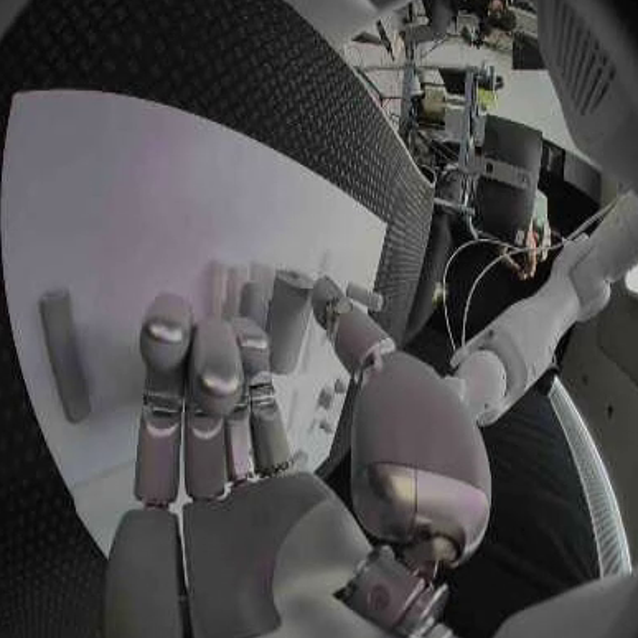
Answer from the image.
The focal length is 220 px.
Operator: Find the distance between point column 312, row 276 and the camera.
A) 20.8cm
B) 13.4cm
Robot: A)
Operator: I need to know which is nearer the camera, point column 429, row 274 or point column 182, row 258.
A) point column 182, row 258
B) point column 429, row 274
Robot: A)
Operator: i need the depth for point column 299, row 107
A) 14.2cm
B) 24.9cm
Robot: A)
